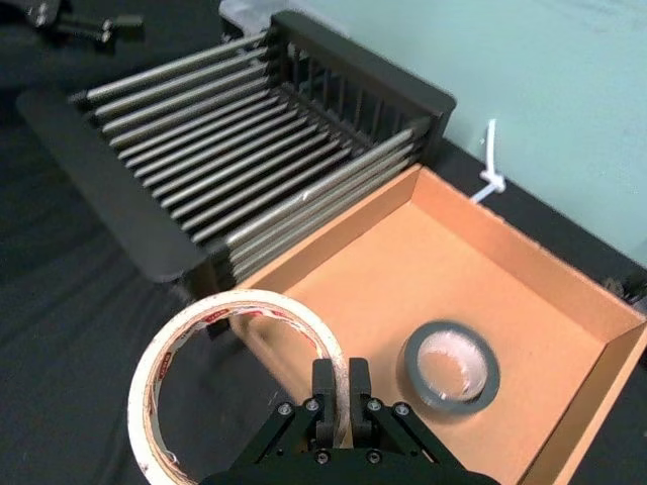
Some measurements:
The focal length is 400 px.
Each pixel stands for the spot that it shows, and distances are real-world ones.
Point (x=398, y=342) from point (x=171, y=181), distance?

24 centimeters

Find the depth of point (x=398, y=342).

28 centimeters

Depth reading at point (x=60, y=82)?

46 centimeters

is point (x=554, y=238) nearer to camera compared to point (x=416, y=388)

no

Which is closest to the camera between point (x=208, y=349) and point (x=171, y=181)?

point (x=208, y=349)

What depth does the camera see point (x=80, y=25) at?

30 centimeters

